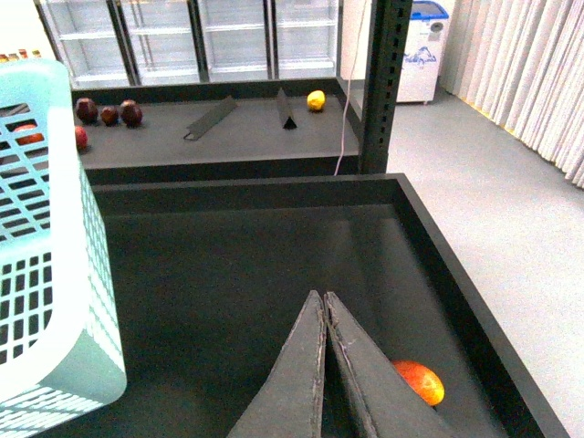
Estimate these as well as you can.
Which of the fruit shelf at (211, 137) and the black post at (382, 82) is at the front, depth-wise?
The black post
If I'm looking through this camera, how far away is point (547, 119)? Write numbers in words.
Two thousand four hundred twenty-six millimetres
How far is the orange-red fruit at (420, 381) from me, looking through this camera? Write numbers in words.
Four hundred forty-nine millimetres
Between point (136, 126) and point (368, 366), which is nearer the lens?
Point (368, 366)
